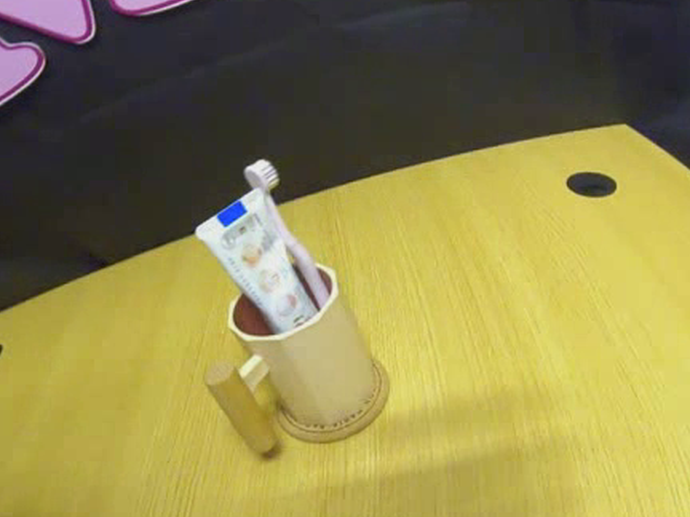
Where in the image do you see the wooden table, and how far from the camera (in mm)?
[582,484], 258 mm

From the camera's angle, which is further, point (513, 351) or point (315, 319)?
point (513, 351)

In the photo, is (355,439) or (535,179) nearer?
(355,439)

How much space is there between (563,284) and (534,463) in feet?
0.595

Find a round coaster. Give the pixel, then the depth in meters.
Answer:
(368, 410), 0.357 meters

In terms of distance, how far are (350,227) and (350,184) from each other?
0.317 feet

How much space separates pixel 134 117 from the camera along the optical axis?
0.524 meters

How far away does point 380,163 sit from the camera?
0.635m

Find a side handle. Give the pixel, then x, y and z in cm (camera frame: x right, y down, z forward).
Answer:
(245, 406), at (-6.3, 10.8, 31.3)

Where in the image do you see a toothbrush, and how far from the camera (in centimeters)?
(267,185), 33.1 centimeters

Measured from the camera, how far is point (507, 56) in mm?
535

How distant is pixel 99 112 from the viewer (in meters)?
0.507

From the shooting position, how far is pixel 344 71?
1.750 feet

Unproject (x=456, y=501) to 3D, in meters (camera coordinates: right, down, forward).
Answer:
(0.077, 0.156, 0.276)

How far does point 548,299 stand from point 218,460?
0.305m

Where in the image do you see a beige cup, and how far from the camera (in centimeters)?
[323,364], 33.0 centimeters

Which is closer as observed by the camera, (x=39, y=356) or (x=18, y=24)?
(x=18, y=24)

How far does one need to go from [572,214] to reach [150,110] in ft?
1.470

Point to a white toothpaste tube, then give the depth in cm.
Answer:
(261, 267), 33.8 cm

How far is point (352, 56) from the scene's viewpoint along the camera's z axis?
0.522 metres

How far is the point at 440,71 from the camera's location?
1.788 feet

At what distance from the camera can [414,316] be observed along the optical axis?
43.4cm

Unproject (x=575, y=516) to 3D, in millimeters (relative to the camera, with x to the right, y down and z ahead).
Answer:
(147, 146, 241)
